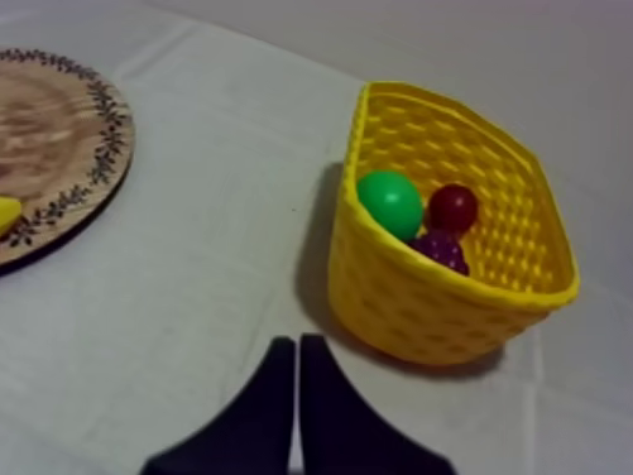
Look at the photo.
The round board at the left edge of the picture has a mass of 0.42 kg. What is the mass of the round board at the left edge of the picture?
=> The round board has a mass of 0.42 kg.
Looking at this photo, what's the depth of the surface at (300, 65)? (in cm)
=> 58.1 cm
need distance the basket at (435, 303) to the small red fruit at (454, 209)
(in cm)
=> 15.9 cm
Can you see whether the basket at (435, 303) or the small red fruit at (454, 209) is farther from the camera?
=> The small red fruit
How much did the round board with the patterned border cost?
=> The photo cannot show its price.
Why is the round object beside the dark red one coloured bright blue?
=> It is green, not blue.
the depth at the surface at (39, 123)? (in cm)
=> 36.1 cm
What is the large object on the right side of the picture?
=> A yellow basket
